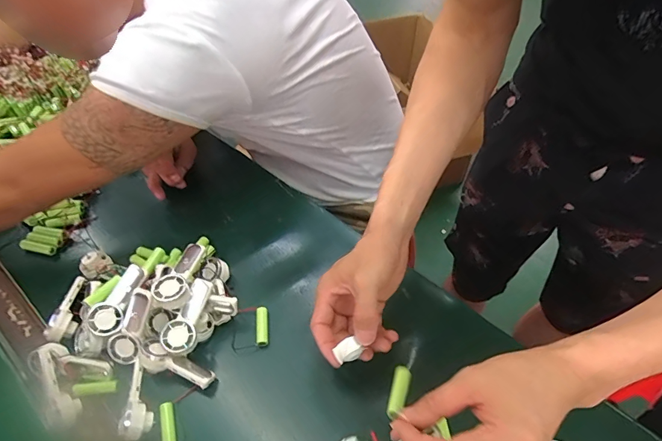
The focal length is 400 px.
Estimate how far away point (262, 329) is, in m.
0.516
